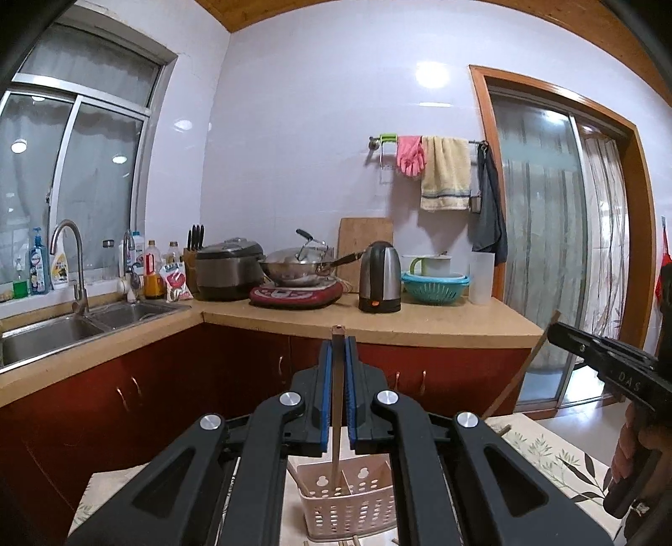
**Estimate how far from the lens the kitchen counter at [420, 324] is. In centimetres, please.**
71.5 centimetres from the camera.

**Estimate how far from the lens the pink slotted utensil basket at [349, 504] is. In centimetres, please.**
It's 21.9 centimetres away.

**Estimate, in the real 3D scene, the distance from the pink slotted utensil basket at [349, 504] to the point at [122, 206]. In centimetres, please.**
Around 159.4 centimetres, point to point.

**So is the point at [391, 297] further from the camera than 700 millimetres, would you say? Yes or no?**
Yes

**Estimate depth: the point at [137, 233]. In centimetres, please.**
Close to 103.0 centimetres.

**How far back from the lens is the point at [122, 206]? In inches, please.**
39.6 inches from the camera.

